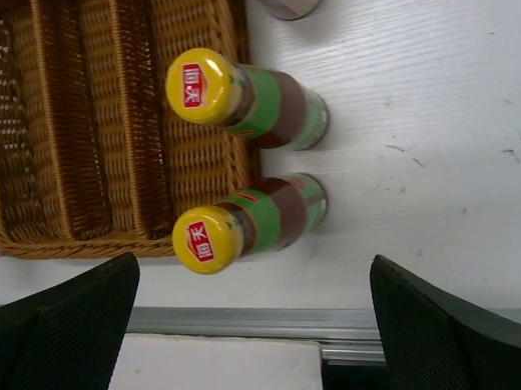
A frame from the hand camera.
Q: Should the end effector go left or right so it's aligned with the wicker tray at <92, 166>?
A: left
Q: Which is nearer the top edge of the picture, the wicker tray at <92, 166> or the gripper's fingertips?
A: the wicker tray at <92, 166>
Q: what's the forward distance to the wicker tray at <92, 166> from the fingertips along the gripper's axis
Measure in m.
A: 0.218
